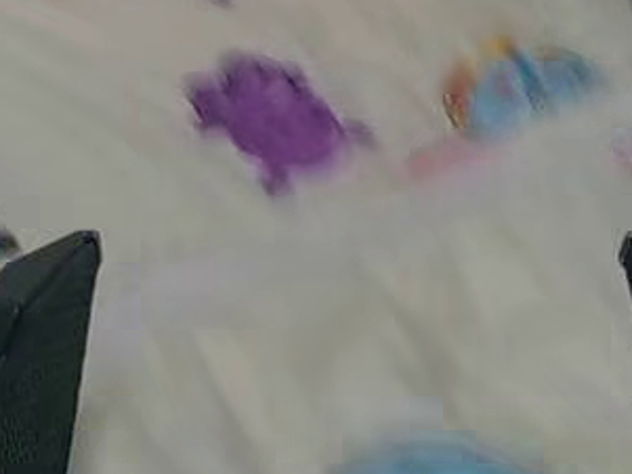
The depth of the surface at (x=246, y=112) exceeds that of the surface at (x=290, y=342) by 24.6 cm.
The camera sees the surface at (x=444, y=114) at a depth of 52.1 cm.
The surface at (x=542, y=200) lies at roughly 35.6 cm from the camera.
